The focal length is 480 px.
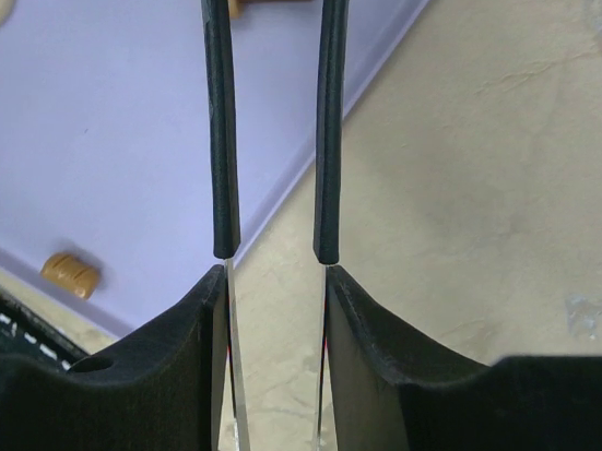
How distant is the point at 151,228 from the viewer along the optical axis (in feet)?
0.929

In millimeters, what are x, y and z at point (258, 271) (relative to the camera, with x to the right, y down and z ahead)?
(-27, 28, 294)

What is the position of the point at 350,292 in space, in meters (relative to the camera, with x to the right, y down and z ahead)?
(0.012, 0.016, 0.115)

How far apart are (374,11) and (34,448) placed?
0.248 metres

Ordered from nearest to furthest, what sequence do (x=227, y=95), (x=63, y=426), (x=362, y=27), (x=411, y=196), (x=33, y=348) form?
(x=63, y=426) → (x=227, y=95) → (x=362, y=27) → (x=411, y=196) → (x=33, y=348)

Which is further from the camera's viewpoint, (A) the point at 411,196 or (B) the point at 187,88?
(A) the point at 411,196

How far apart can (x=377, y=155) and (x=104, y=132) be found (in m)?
0.155

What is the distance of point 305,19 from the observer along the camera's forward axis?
243 mm

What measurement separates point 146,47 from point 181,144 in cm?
5.4

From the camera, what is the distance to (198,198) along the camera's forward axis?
0.906 ft

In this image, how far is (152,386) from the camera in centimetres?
5.4

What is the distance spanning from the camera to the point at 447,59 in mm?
251

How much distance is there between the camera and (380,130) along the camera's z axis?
0.264m

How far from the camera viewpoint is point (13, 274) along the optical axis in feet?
0.933

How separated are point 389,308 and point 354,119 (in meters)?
0.120

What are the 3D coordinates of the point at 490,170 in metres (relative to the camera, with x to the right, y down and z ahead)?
(0.106, -0.031, 0.271)

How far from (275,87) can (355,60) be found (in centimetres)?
4.4

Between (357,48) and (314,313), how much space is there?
160 mm

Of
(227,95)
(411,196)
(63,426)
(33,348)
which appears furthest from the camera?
(33,348)

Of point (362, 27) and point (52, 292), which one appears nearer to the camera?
point (362, 27)

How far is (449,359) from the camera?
0.077 metres

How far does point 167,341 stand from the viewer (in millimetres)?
85

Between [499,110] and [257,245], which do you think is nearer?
[499,110]
